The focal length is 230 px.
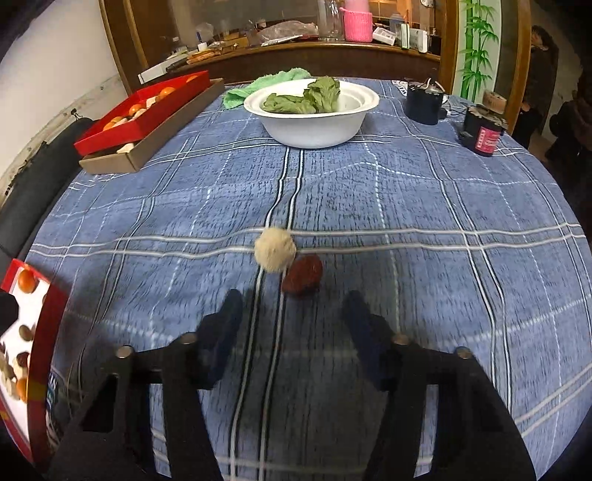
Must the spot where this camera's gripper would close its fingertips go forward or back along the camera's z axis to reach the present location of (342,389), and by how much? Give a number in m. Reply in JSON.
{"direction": "back", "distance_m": 0.029}

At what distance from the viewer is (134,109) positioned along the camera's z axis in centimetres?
30.4

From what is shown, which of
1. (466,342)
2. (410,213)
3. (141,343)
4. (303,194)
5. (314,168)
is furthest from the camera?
(314,168)

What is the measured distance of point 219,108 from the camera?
1.209 ft

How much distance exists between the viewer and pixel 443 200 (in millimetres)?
170

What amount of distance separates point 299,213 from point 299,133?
0.090 m

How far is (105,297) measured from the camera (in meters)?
0.147

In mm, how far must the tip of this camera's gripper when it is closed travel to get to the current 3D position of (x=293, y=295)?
8

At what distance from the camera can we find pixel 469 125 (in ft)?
0.669

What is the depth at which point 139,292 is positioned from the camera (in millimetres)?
148

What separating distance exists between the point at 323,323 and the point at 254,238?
7.9 centimetres

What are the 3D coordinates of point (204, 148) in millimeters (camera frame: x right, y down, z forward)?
(-117, -122, 268)

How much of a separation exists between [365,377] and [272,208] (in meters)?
0.139

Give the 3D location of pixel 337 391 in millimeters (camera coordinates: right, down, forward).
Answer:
(24, 79, 99)

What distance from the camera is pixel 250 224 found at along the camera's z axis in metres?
0.175

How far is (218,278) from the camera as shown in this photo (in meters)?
0.149

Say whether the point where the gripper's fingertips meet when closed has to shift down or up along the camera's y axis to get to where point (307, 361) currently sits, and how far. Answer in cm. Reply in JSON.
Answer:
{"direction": "down", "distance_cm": 2.9}

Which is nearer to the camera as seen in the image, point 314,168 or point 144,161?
point 314,168

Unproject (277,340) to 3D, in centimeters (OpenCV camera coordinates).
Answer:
(-0.9, 5.7, 12.1)

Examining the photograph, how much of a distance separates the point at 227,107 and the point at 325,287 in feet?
1.237

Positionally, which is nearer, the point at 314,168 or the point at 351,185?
the point at 351,185

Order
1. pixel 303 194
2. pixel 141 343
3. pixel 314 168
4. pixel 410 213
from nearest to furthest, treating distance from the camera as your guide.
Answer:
pixel 141 343 → pixel 410 213 → pixel 303 194 → pixel 314 168

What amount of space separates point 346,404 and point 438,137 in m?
0.315

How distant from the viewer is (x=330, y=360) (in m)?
0.111

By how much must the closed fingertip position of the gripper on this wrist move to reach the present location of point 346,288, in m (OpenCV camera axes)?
(0.032, -0.007, 0.006)

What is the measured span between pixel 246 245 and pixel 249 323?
0.191 ft
